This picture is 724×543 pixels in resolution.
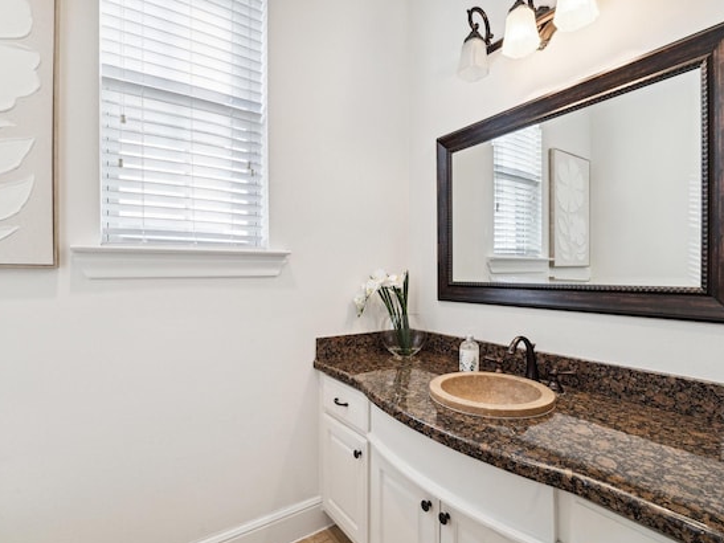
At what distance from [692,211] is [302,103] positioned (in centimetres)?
154

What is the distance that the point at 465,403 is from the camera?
113cm

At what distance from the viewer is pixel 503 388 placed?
137 centimetres

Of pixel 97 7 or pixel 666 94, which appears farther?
pixel 97 7

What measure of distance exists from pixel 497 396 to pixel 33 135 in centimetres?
179

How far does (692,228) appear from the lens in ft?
3.55

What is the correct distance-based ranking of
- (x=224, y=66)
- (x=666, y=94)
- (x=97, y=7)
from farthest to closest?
(x=224, y=66)
(x=97, y=7)
(x=666, y=94)

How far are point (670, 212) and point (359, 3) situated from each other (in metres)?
1.73

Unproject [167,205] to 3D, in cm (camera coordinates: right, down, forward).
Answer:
(-75, -25, 148)

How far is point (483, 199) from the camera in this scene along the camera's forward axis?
5.65 ft

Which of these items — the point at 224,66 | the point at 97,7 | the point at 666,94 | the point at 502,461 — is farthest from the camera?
the point at 224,66

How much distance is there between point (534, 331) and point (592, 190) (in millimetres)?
569

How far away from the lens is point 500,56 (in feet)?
5.26

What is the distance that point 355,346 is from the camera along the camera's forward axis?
192 cm

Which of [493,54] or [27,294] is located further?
[493,54]

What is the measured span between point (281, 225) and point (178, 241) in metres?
0.43

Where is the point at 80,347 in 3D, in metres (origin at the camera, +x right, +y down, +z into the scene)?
(-0.97, 0.26, 1.32)

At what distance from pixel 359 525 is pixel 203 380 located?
850 millimetres

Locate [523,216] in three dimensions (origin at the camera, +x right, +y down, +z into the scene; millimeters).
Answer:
(668, -227, 1560)

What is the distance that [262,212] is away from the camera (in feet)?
5.58

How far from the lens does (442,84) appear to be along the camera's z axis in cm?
190

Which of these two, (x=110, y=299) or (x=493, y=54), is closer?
(x=110, y=299)

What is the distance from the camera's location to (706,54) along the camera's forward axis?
1.05m
